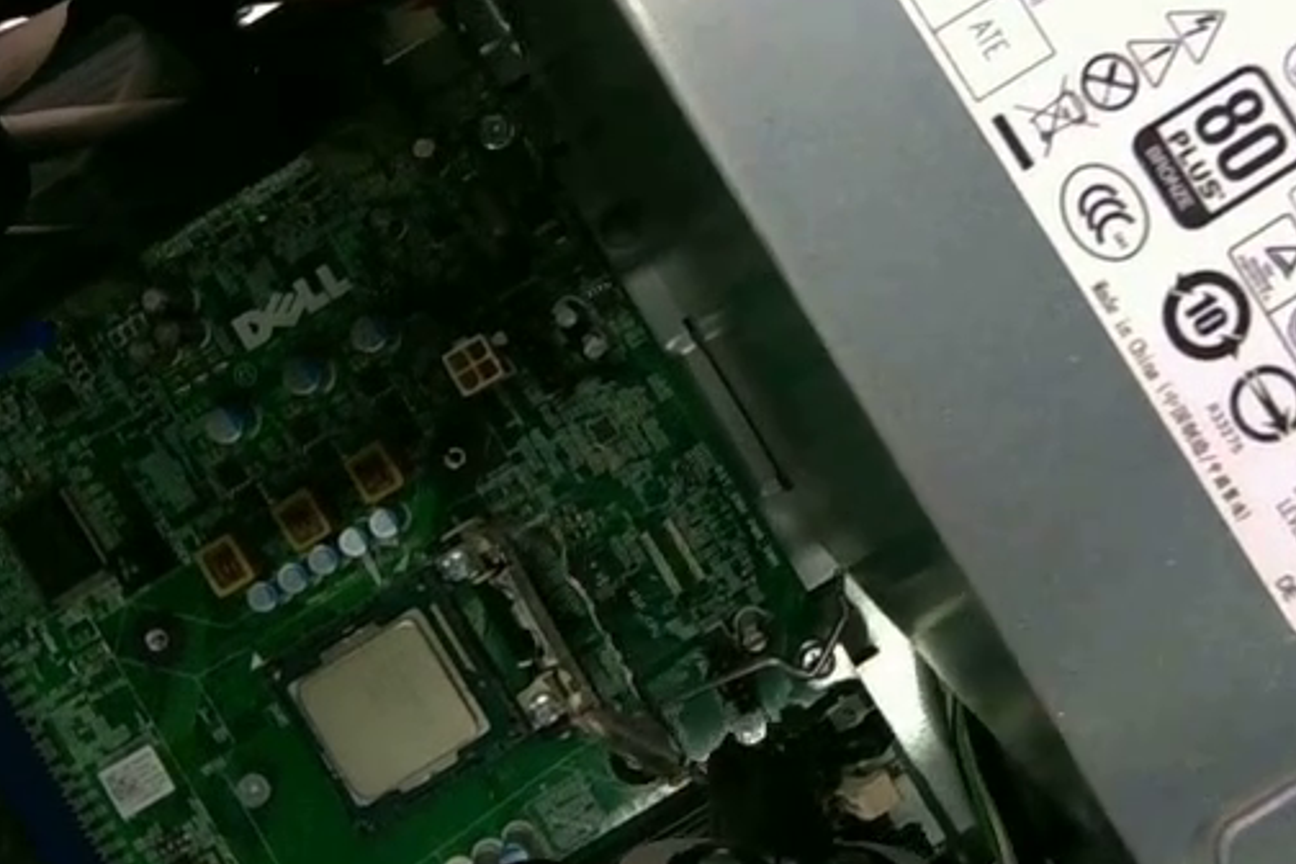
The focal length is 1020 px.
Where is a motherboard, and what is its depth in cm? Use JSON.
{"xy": [343, 541], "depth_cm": 21.1}
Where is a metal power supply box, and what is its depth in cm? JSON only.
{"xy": [1004, 50], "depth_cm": 7.9}
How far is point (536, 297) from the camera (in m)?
0.220
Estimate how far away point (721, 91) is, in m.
0.079
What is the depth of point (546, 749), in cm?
21.9
